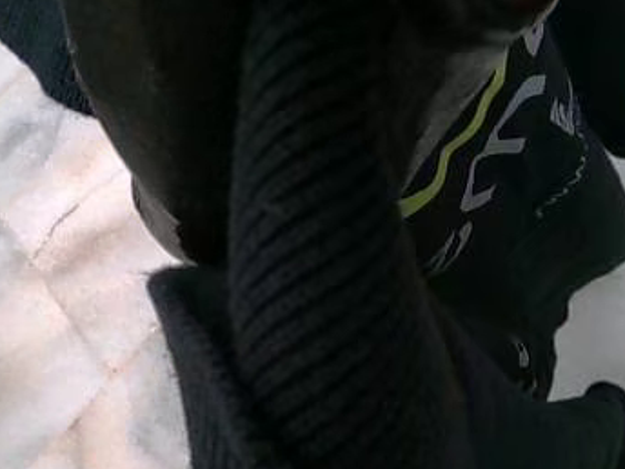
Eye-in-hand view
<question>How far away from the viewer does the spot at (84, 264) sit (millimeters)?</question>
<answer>882 mm</answer>
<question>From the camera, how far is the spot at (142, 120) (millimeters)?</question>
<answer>65 mm</answer>
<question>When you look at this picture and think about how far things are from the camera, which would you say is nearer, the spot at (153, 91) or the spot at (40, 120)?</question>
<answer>The spot at (153, 91)</answer>
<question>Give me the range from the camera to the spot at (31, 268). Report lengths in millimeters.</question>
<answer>909 mm</answer>
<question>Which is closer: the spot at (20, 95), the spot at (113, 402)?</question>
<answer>The spot at (113, 402)</answer>
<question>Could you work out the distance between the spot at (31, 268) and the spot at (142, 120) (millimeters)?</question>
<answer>916 mm</answer>
